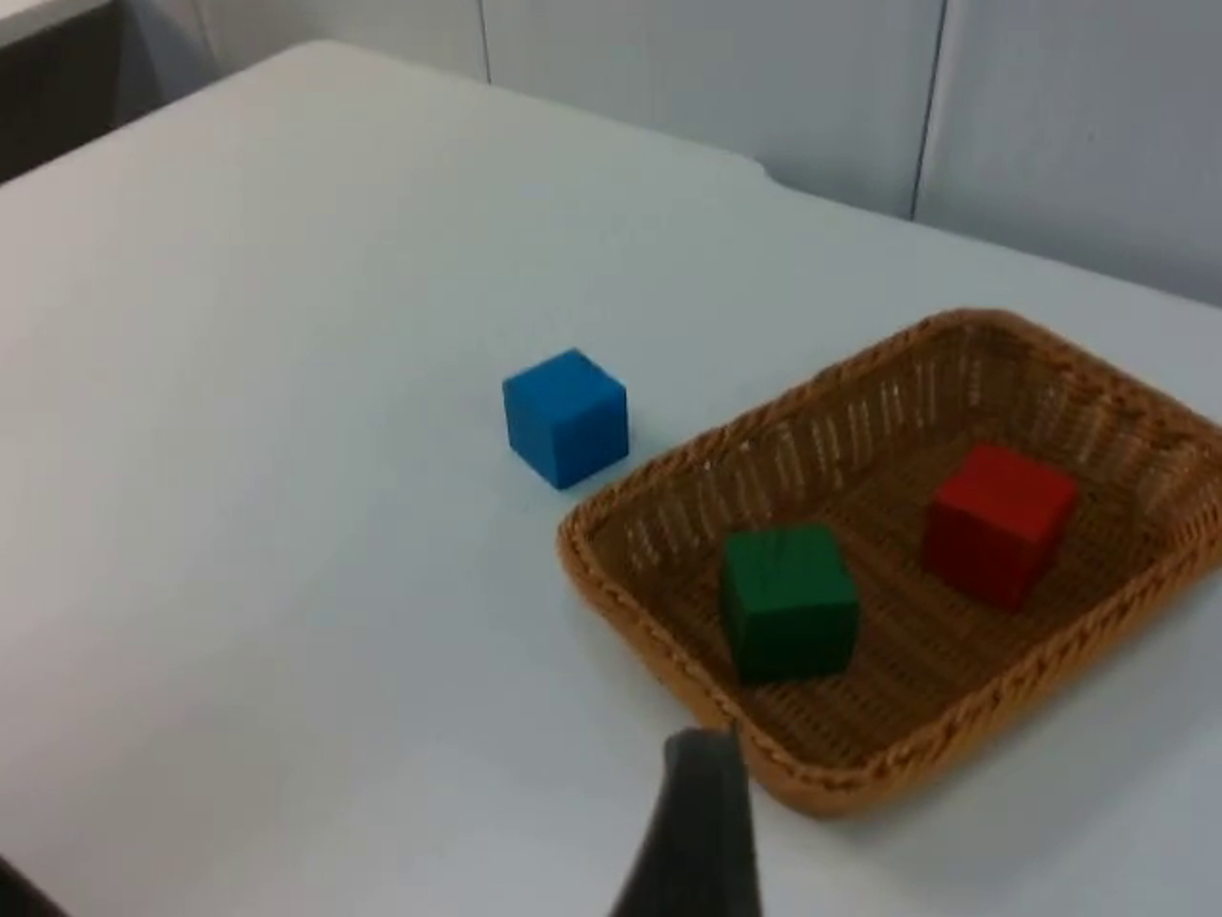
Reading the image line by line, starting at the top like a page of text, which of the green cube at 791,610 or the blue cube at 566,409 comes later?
The green cube.

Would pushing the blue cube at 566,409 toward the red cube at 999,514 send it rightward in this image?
Yes.

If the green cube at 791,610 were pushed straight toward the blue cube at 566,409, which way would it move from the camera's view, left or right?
Left.

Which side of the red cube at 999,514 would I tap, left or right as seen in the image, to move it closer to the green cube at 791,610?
Right.

